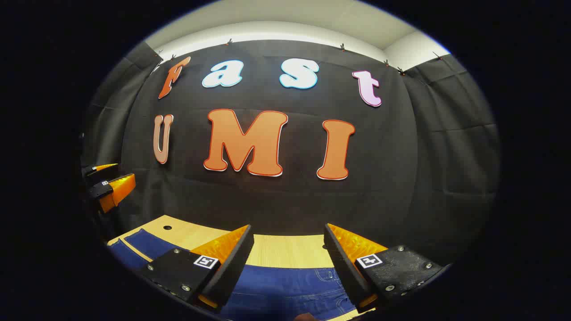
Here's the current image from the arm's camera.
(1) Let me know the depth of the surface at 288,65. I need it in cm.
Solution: 58.7cm
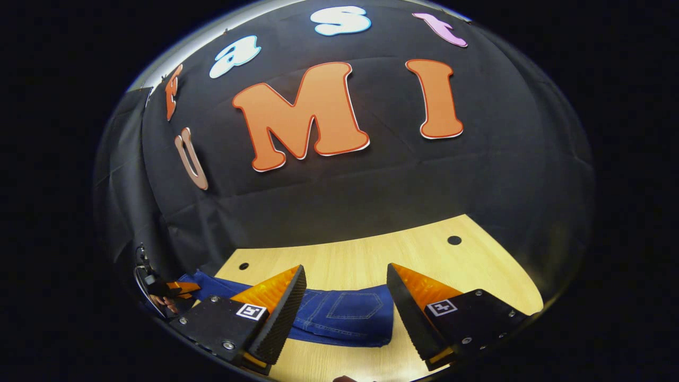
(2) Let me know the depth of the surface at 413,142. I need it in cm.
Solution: 41.9cm
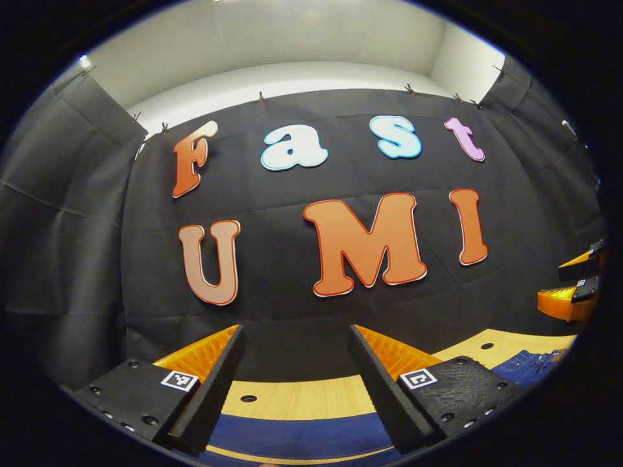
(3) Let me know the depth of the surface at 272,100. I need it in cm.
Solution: 77.1cm
